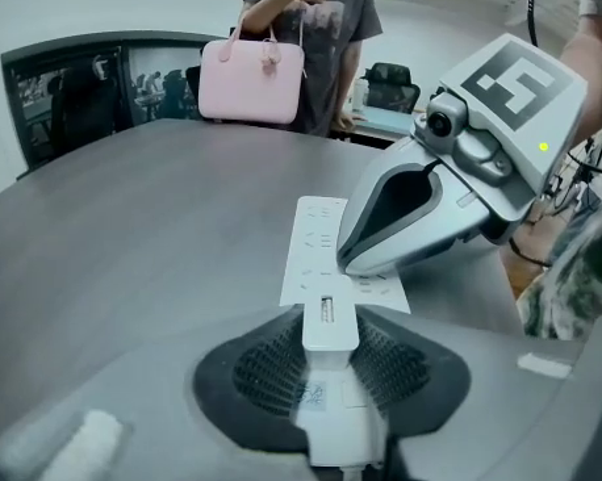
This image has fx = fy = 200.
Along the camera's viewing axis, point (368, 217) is 0.14 m out.
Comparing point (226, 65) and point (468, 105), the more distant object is point (226, 65).
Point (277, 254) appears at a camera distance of 0.19 m.
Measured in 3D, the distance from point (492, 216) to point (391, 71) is 1.58 m.
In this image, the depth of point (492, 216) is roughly 0.09 m.
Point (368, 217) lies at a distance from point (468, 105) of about 0.10 m.
